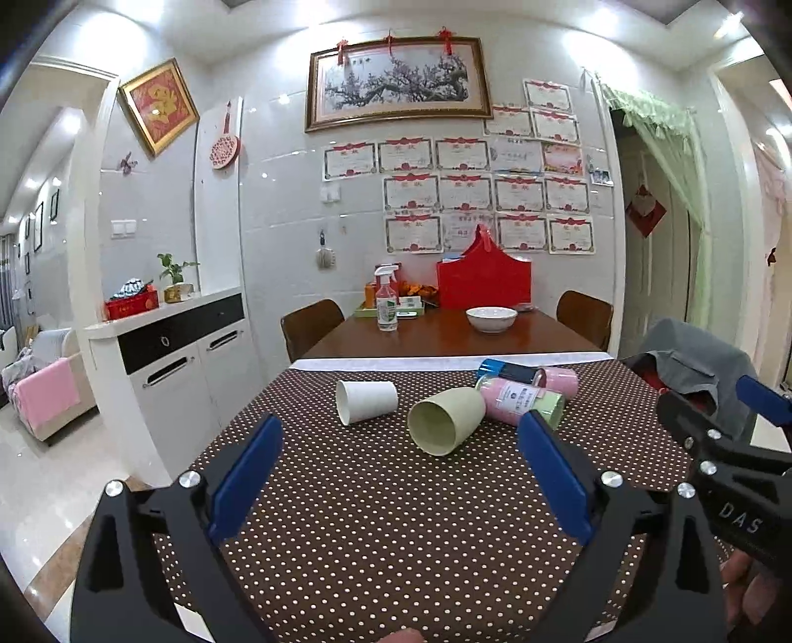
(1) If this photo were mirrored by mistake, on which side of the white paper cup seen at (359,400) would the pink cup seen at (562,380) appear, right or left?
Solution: left
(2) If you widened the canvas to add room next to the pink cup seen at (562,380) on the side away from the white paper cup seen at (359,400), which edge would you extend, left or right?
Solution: right
